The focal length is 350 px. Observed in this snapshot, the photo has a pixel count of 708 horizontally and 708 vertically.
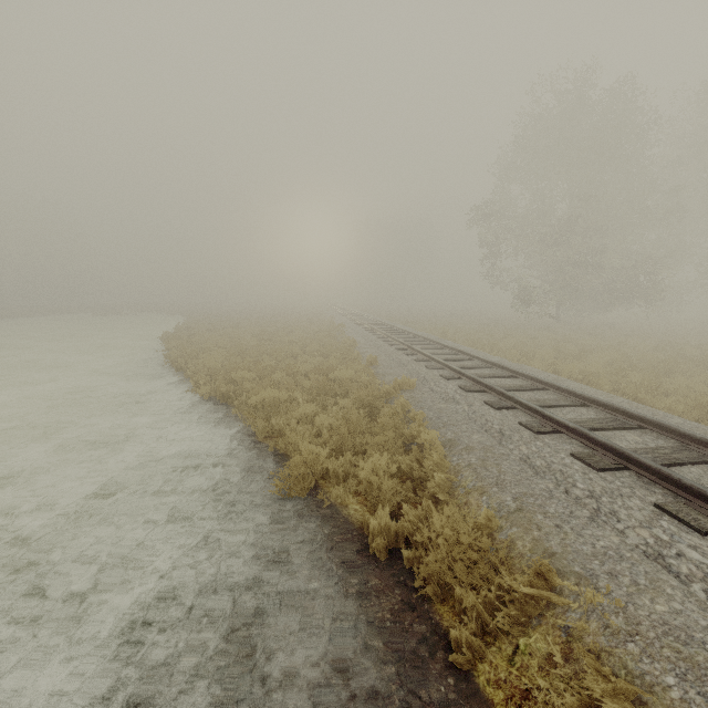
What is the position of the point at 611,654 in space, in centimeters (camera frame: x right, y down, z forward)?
(182, 213, 251)

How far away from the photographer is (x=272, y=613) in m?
3.40

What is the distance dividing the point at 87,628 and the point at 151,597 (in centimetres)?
53

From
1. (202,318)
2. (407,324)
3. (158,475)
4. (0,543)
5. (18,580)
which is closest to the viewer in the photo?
(18,580)

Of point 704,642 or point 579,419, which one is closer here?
point 704,642

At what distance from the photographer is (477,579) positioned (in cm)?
320

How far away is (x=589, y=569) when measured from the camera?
315 cm

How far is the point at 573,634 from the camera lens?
2.73m

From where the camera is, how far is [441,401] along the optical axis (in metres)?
8.01

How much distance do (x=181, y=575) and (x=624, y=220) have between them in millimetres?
34457

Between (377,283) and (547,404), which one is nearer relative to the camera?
(547,404)

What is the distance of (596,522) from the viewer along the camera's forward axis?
149 inches

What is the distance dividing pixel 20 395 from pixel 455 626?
14.0 meters

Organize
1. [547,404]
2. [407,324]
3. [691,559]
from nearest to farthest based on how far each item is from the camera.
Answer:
[691,559] < [547,404] < [407,324]

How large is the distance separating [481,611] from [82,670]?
11.2ft

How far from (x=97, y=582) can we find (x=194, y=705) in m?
1.99

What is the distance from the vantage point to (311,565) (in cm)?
394

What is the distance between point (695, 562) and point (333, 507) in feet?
12.3

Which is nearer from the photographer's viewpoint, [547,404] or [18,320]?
[547,404]

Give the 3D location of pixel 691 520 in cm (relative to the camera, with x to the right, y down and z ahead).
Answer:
(334, 164, 349)

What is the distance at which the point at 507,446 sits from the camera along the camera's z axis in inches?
221
